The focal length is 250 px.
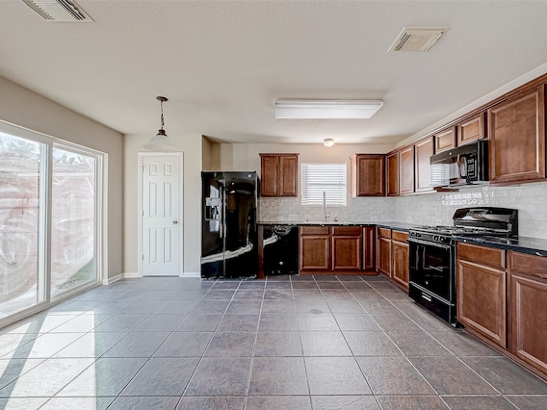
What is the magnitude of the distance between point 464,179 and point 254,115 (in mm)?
2586

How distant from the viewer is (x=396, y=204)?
493cm

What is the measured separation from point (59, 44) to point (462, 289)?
4057 mm

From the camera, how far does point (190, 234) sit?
4.42 m

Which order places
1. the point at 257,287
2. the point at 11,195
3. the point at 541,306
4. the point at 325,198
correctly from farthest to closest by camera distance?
the point at 325,198 → the point at 257,287 → the point at 11,195 → the point at 541,306

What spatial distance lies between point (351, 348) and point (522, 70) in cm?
294

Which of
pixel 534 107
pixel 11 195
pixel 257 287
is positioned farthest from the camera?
pixel 257 287

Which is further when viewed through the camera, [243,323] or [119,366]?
[243,323]

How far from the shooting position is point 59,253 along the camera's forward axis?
3380 mm

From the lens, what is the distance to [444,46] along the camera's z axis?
1944mm

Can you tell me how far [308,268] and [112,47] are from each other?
150 inches

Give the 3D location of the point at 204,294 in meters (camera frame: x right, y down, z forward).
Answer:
(-0.94, 1.24, 3.53)

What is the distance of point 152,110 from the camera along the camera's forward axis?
331 centimetres

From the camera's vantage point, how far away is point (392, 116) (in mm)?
3497

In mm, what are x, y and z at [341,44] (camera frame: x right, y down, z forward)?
(526, -1233, 1948)

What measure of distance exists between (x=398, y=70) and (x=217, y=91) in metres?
1.81

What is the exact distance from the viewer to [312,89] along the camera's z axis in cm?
269

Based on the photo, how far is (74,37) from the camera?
6.28 ft

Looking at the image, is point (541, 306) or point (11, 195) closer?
point (541, 306)

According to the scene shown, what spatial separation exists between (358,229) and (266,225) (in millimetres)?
1604

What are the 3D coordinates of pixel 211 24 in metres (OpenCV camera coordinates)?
(-0.42, -1.24, 1.76)

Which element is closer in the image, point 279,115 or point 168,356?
point 168,356

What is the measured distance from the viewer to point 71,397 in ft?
5.47
